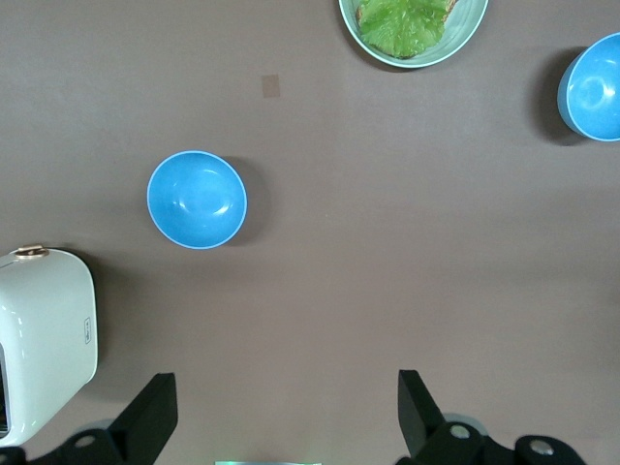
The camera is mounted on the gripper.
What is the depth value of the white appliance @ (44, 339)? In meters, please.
0.473m.
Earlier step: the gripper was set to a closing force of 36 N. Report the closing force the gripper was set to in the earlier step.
The gripper was set to a closing force of 36 N.
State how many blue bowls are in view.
Two blue bowls.
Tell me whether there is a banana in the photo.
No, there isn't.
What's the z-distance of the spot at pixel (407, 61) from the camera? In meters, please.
0.505m.
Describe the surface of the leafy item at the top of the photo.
It has a crinkled, ruffled texture.
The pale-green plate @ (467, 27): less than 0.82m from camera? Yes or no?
Yes.
